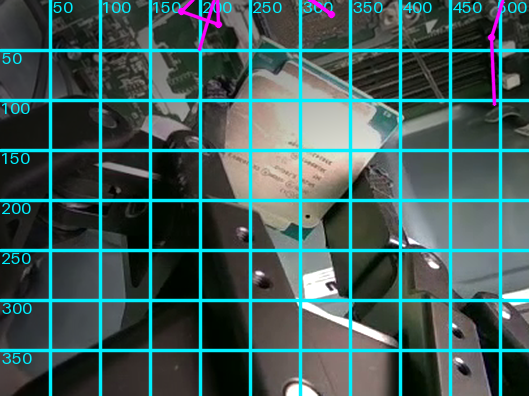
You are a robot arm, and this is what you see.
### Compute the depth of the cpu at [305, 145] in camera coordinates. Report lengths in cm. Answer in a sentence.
The camera sees the cpu at [305, 145] at a depth of 14.4cm.

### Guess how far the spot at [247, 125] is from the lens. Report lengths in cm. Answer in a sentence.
From the look of it, the spot at [247, 125] is 14.1cm from the camera.

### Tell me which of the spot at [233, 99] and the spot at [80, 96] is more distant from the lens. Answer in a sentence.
Checking the spot at [233, 99] against the spot at [80, 96], the farther from the camera turns out to be the spot at [233, 99].

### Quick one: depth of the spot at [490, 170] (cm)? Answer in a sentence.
Seen from the camera, the spot at [490, 170] lies at a depth of 26.4cm.

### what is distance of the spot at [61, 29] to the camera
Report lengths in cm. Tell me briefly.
The spot at [61, 29] is at a depth of 27.9cm.

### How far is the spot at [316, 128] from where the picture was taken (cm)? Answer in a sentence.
Along the camera's viewing axis, the spot at [316, 128] is 14.2cm out.

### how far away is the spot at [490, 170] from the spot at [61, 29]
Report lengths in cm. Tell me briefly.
The spot at [61, 29] and the spot at [490, 170] are 24.1cm apart.

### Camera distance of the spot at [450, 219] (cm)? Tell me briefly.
The depth of the spot at [450, 219] is 24.7cm.

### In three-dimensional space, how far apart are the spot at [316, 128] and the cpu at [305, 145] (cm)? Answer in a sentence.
As the crow flies, the spot at [316, 128] to the cpu at [305, 145] is 0.6cm.

